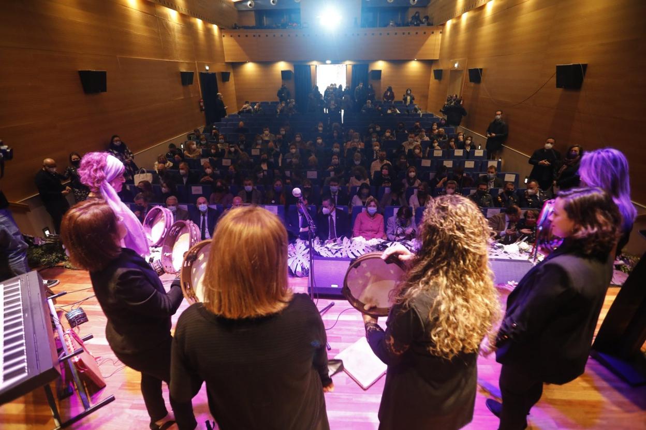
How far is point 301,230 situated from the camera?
473 centimetres

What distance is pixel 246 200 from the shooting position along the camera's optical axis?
5629 mm

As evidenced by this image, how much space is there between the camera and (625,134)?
550 centimetres

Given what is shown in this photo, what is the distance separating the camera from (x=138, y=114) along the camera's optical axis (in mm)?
9266

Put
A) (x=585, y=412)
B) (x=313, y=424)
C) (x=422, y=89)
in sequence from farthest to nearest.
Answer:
1. (x=422, y=89)
2. (x=585, y=412)
3. (x=313, y=424)

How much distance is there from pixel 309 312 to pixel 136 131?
10.1m

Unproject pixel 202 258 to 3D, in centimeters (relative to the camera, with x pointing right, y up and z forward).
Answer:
(-73, -26, 194)

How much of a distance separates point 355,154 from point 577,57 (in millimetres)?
5024

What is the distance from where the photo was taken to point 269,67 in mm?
16344

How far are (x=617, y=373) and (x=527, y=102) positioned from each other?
7.64 m

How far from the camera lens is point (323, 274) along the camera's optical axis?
363cm

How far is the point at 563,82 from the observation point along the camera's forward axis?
22.3 ft

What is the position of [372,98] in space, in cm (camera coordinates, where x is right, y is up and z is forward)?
(237, 557, 1523)

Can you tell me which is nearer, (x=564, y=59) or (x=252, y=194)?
(x=252, y=194)

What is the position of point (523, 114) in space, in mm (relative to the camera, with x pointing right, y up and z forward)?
(5319, 2656, 8430)

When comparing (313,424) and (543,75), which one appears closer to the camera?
(313,424)

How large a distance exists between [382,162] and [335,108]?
7.04 meters

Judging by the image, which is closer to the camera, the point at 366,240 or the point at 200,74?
the point at 366,240

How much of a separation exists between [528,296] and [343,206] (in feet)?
11.4

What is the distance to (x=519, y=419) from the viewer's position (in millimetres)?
1896

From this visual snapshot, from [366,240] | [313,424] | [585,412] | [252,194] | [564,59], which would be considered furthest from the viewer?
[564,59]

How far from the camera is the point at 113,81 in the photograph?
8305 millimetres

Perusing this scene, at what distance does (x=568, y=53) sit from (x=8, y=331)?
968cm
